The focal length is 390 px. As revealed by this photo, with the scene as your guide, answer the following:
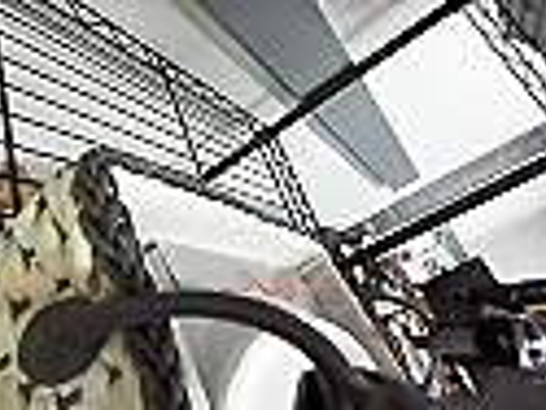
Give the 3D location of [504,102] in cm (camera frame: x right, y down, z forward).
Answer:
(73.1, -32.4, 126.3)

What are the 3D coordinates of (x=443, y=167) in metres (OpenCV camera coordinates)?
(0.678, -0.147, 1.583)

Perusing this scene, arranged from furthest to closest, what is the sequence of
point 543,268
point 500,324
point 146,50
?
point 543,268
point 146,50
point 500,324

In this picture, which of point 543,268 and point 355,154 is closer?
point 355,154

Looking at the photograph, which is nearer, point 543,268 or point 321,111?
point 321,111

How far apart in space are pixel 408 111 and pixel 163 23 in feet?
2.312

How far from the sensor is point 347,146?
3.580 feet

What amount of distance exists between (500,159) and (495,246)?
2.461 metres

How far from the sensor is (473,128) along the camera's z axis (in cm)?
134.5

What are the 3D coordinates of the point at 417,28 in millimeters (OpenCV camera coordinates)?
(257, -316, 713)

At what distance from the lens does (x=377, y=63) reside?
2.436 feet

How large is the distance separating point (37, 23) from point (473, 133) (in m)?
1.337

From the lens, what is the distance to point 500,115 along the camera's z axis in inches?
52.54

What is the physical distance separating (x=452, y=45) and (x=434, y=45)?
0.185 feet

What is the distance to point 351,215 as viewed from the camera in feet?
5.598

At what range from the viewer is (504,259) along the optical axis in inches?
155.69

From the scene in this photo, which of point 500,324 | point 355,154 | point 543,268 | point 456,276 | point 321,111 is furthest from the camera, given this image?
point 543,268

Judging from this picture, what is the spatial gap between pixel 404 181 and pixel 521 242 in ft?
10.874

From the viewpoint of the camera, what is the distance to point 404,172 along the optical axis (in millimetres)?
1378

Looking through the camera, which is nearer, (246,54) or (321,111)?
(246,54)

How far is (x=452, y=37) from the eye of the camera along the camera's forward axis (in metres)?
0.859

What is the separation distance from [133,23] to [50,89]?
166 mm

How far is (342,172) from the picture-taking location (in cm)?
130.4
